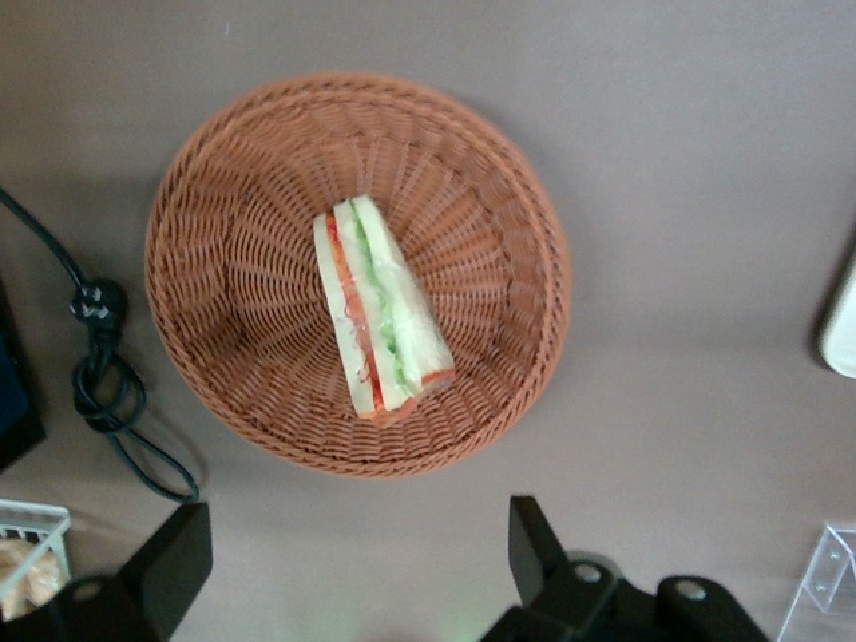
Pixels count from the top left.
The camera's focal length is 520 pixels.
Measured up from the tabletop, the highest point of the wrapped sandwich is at 5.3 inches.
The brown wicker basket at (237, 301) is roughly 11.3 inches across.
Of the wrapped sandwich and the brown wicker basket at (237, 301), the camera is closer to the wrapped sandwich.
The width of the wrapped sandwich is 2.4 inches.
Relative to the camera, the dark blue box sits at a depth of 17.3 inches.
